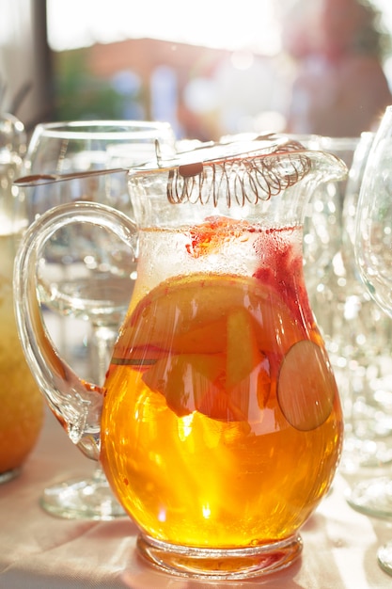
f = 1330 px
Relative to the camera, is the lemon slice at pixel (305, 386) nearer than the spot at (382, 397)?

yes

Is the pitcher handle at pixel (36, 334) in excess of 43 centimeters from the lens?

yes

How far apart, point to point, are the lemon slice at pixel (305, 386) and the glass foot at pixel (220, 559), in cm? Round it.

10 centimeters

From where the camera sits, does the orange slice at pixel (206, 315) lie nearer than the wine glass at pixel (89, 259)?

yes

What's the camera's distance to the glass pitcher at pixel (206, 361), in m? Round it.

0.67 meters

